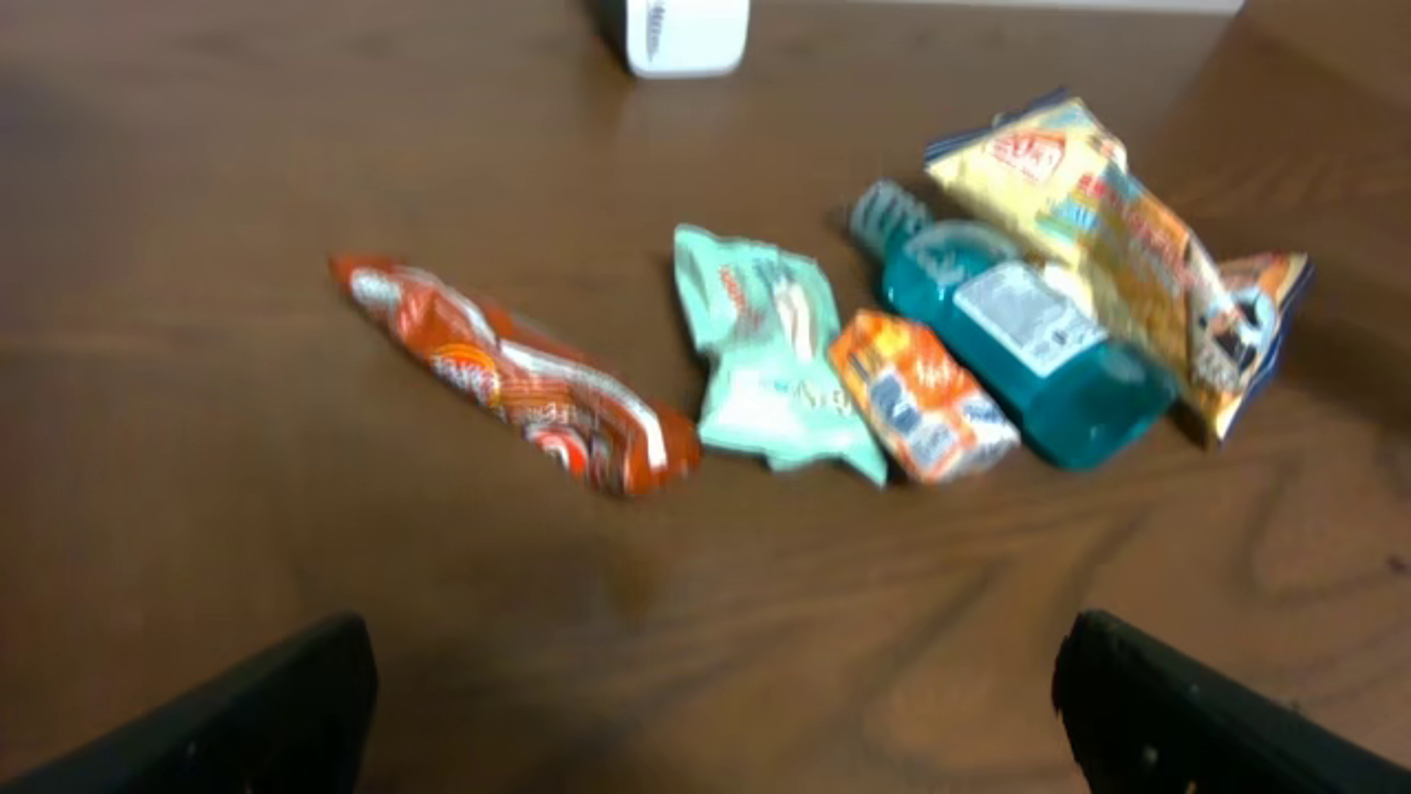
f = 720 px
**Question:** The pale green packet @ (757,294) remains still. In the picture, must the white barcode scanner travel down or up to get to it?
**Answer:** Down

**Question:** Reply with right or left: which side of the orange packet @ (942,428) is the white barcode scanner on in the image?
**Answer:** Left

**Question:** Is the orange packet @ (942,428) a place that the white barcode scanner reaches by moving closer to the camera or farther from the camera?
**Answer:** Closer

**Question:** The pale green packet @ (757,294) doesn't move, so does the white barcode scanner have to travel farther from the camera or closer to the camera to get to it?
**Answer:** Closer

